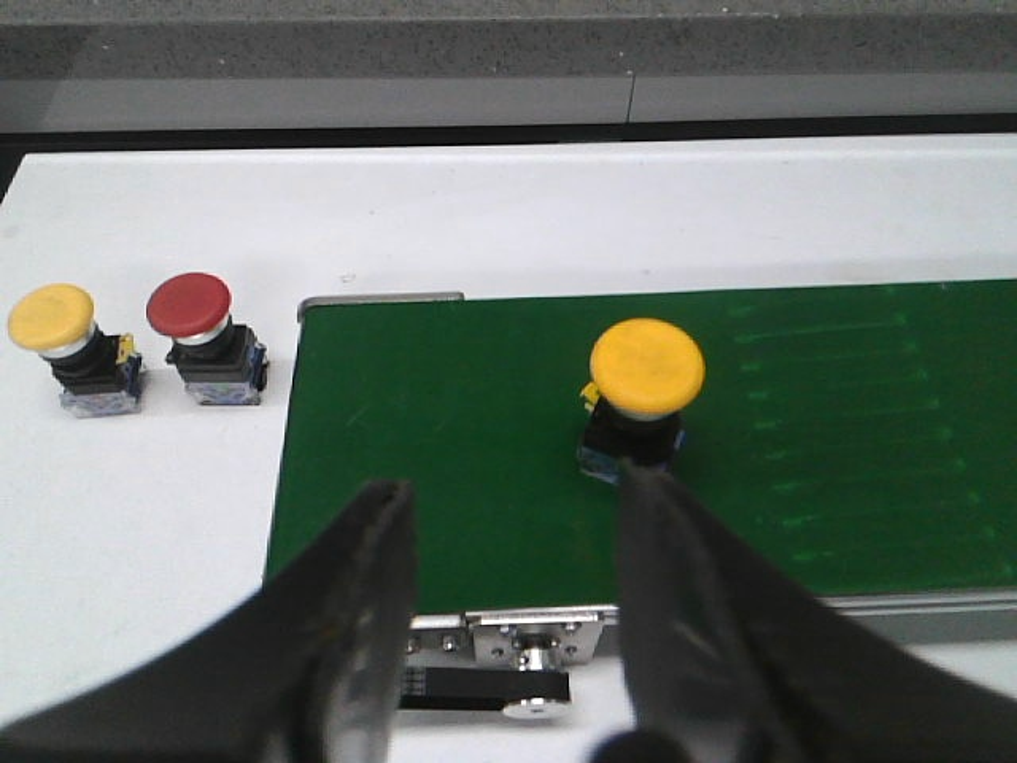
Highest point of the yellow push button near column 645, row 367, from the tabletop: 12.9 cm
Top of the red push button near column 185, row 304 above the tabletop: 7.3 cm
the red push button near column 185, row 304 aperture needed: 3.8 cm
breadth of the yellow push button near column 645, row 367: 3.9 cm
